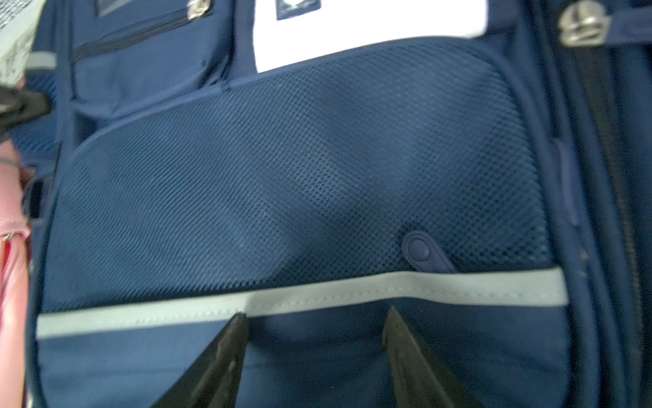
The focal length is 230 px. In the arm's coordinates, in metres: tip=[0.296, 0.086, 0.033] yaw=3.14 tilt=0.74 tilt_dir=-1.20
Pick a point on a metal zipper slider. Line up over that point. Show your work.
Metal zipper slider: pixel (581, 25)
Spot straight below the gripper: (320, 330)
Error right in the image ~ 0.094 m
Error up in the image ~ 0.097 m
Image right, in the arm's axes = (cos(yaw), sin(yaw)) = (cos(3.14), sin(3.14)) = (-1.000, 0.002)
Image up, in the arm's axes = (-sin(yaw), cos(yaw)) = (-0.002, -1.000)
Move = error right * image right + error up * image up = 0.094 * (-1.000, 0.002) + 0.097 * (-0.002, -1.000) = (-0.094, -0.097) m
Goal = tip + move = (0.296, 0.086) + (-0.094, -0.097) = (0.202, -0.011) m
Distance to move = sqrt((-0.094)**2 + (-0.097)**2) = 0.135 m
Already lined up (within 0.02 m)? 0.135 >= 0.02, so no
